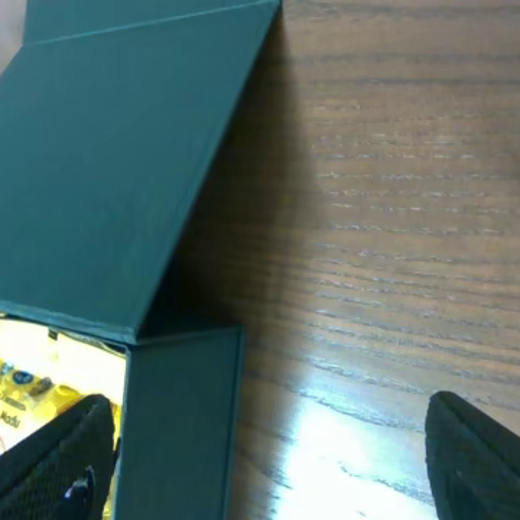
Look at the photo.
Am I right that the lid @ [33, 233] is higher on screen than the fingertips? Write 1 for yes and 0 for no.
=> 1
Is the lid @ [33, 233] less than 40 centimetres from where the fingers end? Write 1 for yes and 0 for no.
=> 1
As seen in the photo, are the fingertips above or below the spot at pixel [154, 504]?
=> above
